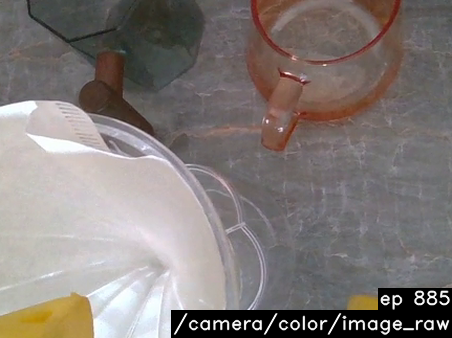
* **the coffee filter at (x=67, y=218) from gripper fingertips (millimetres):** 55
